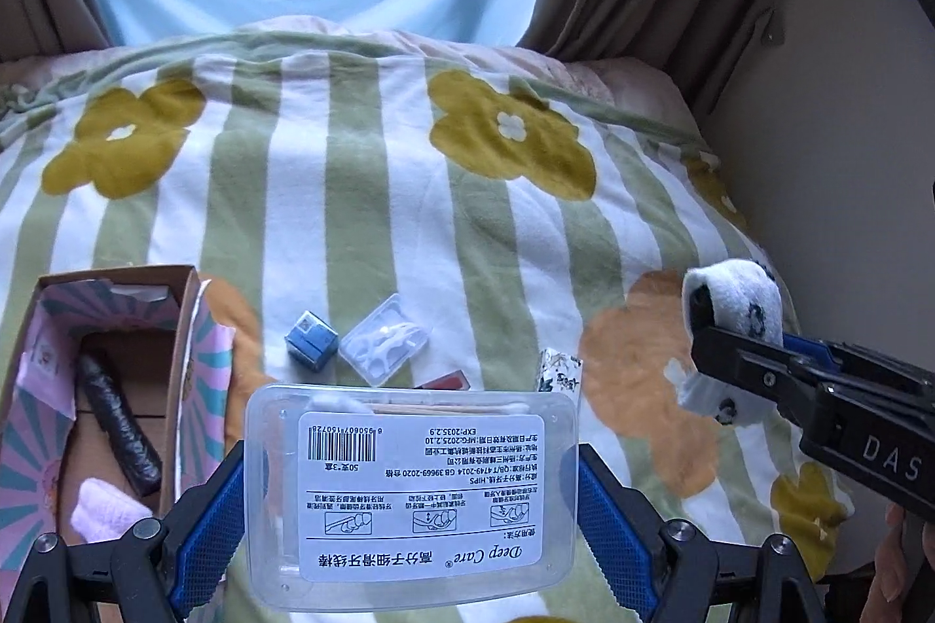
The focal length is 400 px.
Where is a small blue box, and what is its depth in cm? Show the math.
Pixel: (311, 341)
Opposite edges: (292, 327), (330, 356)
Apparent size = √((330 − 292)² + (356 − 327)²) = 48 px
Actual size ≈ 4.3 cm
Distance = focal length × actual size ÷ apparent size = 400 × 4.3 ÷ 48 = 35.8 cm
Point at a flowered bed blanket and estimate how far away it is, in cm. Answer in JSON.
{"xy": [325, 175], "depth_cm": 41.6}
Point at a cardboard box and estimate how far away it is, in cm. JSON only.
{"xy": [147, 317], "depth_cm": 31.0}
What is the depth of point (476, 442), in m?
0.096
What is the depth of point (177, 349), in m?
0.241
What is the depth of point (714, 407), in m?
0.131
